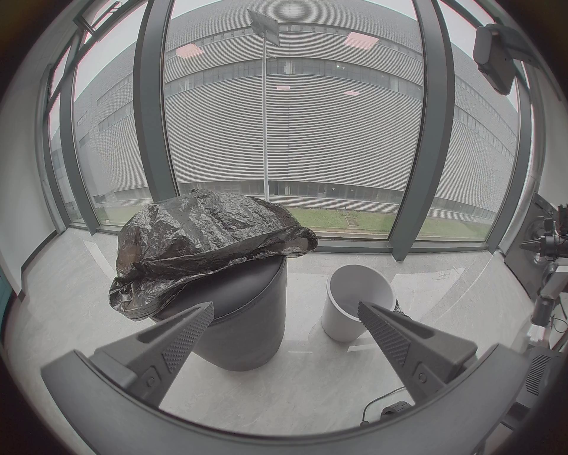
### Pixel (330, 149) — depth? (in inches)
27

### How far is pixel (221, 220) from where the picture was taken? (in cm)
28

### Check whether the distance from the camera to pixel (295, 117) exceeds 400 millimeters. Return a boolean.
true

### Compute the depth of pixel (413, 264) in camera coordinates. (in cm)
80

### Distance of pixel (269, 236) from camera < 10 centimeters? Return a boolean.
false

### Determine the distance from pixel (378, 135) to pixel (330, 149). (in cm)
26

